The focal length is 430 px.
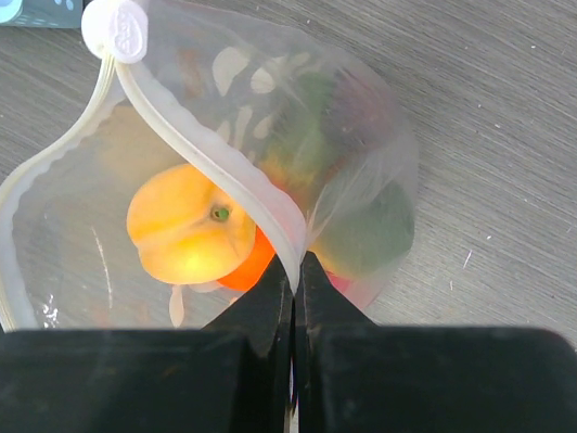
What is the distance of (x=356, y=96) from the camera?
342mm

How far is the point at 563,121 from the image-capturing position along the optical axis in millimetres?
326

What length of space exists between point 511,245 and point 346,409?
367 millimetres

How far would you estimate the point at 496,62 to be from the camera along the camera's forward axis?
324 mm

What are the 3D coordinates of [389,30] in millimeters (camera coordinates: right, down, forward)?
(81, -147, 331)

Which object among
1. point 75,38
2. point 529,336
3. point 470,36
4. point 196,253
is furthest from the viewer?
point 75,38

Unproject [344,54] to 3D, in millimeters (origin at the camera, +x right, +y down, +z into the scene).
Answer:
(45, -130, 339)

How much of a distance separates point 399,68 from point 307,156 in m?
0.103

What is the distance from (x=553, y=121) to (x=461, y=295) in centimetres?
16.0

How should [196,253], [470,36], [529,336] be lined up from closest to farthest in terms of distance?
[529,336]
[196,253]
[470,36]

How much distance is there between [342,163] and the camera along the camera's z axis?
34.1 centimetres

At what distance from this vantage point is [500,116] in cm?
33.2

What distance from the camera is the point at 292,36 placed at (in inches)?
13.40

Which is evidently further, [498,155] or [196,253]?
[498,155]

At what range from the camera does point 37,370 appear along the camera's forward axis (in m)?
0.034

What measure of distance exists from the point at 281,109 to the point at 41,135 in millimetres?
225

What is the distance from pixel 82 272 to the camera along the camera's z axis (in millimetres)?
405

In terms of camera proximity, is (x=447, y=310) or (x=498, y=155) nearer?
(x=498, y=155)

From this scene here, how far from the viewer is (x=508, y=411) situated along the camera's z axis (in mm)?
30

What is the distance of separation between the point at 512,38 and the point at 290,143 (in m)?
0.191

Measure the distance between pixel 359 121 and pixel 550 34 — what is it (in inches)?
6.26

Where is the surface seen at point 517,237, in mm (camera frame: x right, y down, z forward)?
(191, 17, 347)

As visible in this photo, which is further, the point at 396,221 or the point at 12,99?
the point at 12,99
